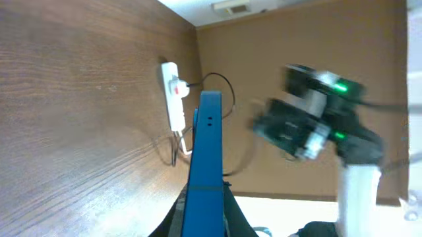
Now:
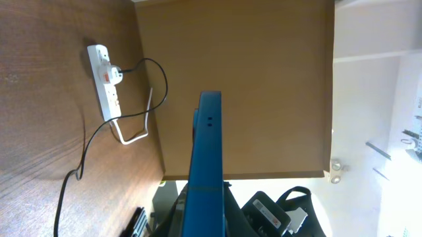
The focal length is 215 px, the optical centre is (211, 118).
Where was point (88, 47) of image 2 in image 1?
[162, 64]
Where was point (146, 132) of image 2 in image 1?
hidden
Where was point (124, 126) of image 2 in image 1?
[186, 136]
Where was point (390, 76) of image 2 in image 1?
out of view
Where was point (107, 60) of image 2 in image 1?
[176, 75]
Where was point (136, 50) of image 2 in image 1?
[197, 68]
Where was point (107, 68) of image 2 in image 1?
[177, 82]
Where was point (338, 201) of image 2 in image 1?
out of view
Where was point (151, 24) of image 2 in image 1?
[211, 44]
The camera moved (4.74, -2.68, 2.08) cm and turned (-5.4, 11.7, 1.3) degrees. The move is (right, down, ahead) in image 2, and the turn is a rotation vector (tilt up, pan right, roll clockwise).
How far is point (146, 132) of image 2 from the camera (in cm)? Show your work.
Match in image 1: hidden, so can't triangulate
Estimated depth ≈ 89.2 cm
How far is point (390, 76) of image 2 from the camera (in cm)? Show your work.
Match in image 1: out of view, so can't triangulate
Estimated depth ≈ 195.2 cm
